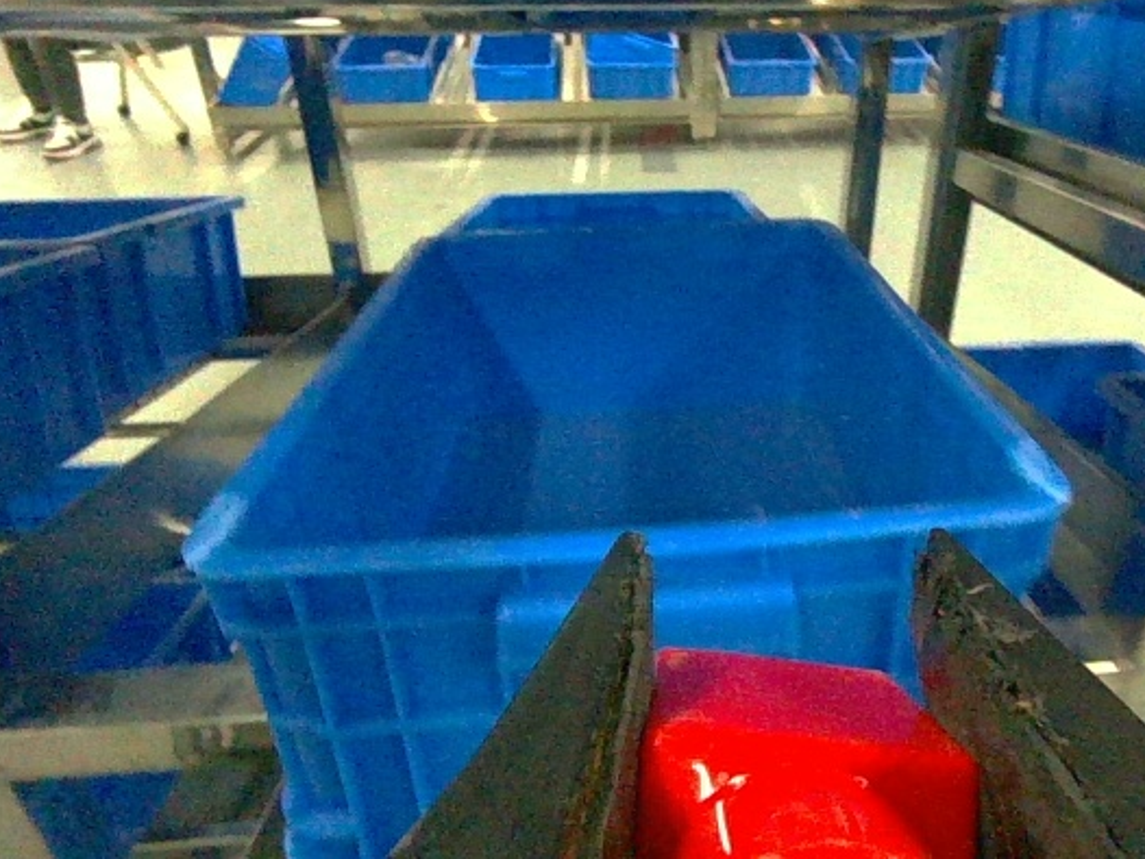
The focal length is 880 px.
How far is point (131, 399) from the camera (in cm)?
86.2
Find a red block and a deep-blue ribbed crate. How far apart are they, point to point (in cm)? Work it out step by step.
Red block: pixel (808, 768), depth: about 7.4 cm
Deep-blue ribbed crate: pixel (647, 446), depth: about 70.5 cm
Difference across the image: about 6.3 cm
Depth difference = 70.5 - 7.4 = 63.1 cm
Straight-line distance = sqrt(difference across the image^2 + depth difference^2) = sqrt(6.3^2 + 63.1^2) = 63.4 cm
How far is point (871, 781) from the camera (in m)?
0.074
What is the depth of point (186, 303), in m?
1.010
